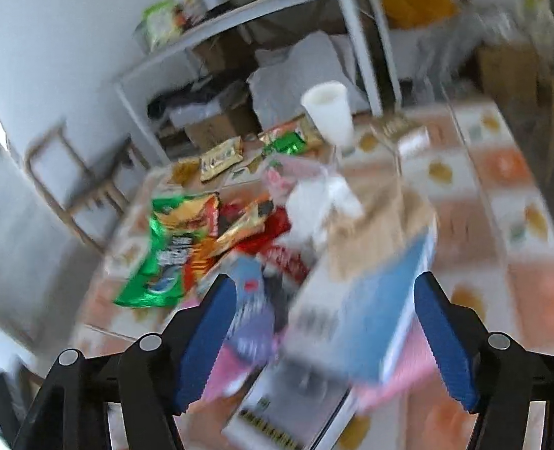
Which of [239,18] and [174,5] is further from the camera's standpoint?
[174,5]

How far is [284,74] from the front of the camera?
4.655 ft

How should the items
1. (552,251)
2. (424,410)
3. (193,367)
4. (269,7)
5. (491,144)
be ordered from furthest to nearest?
1. (269,7)
2. (491,144)
3. (552,251)
4. (424,410)
5. (193,367)

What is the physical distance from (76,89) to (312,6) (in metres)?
1.552

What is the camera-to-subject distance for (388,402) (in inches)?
8.35

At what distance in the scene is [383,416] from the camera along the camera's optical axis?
0.676ft

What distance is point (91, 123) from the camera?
163.0 cm

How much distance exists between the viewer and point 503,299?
8.73 inches

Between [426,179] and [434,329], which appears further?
[426,179]

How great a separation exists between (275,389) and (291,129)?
436 mm

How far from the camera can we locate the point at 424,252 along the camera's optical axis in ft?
0.612

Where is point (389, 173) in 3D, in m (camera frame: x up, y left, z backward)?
(0.068, -0.150, -0.398)

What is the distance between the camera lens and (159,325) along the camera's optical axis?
0.377m

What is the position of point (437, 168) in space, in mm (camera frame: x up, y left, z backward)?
(73, -209, -367)

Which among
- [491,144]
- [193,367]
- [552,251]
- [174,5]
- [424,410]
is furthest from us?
[174,5]

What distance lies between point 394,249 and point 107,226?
1.983 meters

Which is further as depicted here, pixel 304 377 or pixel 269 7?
pixel 269 7

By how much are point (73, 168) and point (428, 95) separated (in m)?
1.844

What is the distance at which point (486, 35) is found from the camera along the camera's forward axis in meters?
0.943

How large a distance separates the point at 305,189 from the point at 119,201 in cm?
122.1

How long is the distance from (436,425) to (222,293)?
0.660 ft

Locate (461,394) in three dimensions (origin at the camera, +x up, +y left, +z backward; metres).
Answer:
(-0.046, -0.046, -0.064)

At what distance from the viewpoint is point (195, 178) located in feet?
2.028
